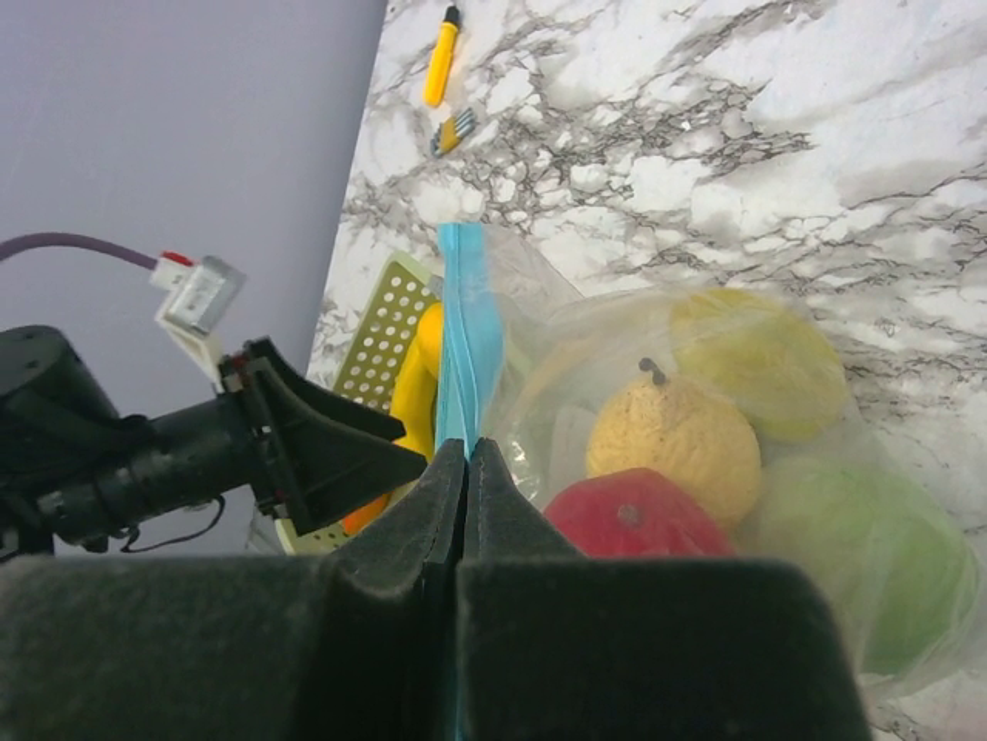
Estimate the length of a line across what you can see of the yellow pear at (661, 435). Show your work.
Real span ~ 6.7 cm
Opposite edges: (600, 412), (761, 474)
Span in the image = sqrt((761 - 600)**2 + (474 - 412)**2) = 173 px
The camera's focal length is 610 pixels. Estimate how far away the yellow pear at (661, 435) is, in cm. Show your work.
Depth = focal length * real span / span in the image = 610 * 6.7 / 173 = 23.6 cm
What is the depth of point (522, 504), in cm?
10.4
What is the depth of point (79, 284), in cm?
62.4
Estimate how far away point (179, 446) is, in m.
0.335
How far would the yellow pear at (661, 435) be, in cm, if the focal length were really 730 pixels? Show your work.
Depth = focal length * real span / span in the image = 730 * 6.7 / 173 = 28.3 cm
